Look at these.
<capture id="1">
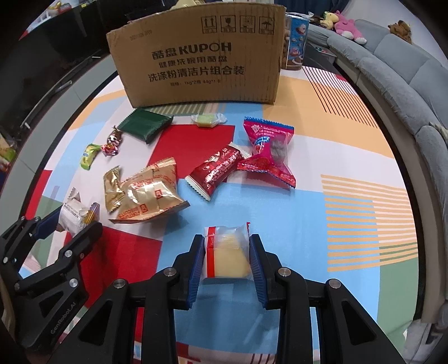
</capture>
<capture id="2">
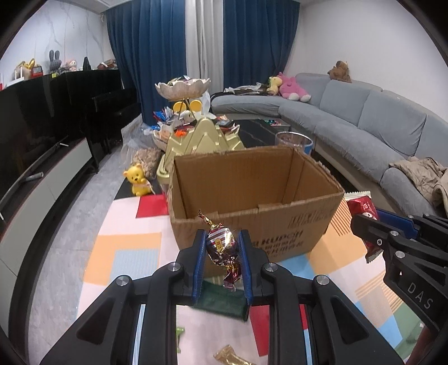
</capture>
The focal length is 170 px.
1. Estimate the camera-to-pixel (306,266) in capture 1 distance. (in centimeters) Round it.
roughly 13 centimetres
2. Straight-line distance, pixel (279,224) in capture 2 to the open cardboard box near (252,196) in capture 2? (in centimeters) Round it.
roughly 17 centimetres
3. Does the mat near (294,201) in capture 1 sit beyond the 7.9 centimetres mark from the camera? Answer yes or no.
yes
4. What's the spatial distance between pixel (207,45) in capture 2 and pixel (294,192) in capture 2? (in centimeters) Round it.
roughly 263 centimetres
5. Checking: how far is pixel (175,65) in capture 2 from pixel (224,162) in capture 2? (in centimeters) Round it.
roughly 246 centimetres
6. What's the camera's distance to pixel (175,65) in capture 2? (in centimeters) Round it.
roughly 192 centimetres
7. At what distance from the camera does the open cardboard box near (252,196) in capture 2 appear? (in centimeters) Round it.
roughly 36 centimetres
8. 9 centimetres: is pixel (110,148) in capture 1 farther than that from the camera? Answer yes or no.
yes
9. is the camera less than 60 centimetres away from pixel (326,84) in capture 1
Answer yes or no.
yes
